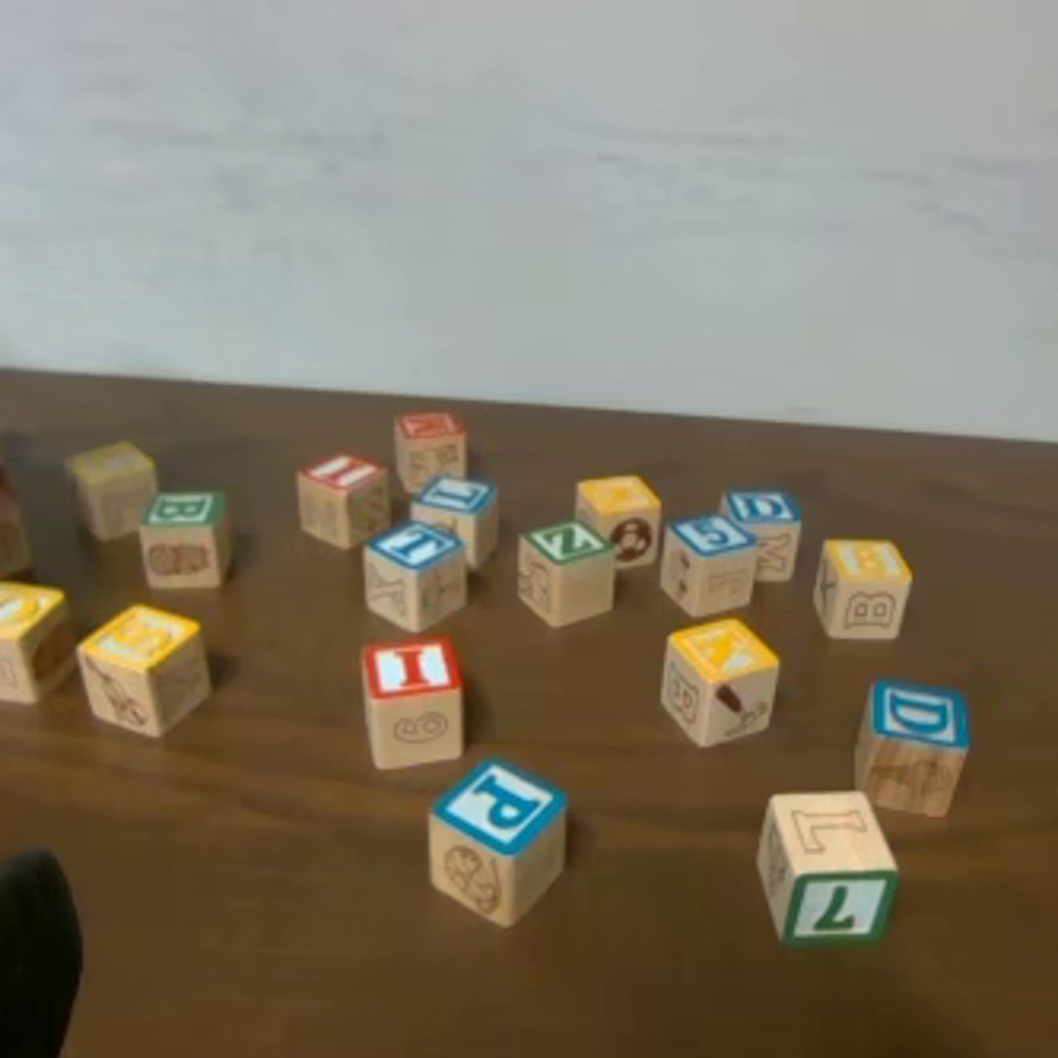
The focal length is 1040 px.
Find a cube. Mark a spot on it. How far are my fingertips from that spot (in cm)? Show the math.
Where the fingertips would meet: at (584, 946), depth ≈ 9.5 cm
Cube: at (503, 811), depth ≈ 29.3 cm
Ahead = object depth − fingertip depth = 29.3 − 9.5 = 19.8 cm
Right of the fingertips ≈ -2.3 cm
Down from the fingertips ≈ 3.4 cm
Straight-line distance = √(ahead² + right² + down²) = √(19.8² + (-2.3)² + 3.4²) = 20.2 cm
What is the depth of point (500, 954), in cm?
28.8
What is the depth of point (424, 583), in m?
0.406
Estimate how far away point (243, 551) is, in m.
0.463
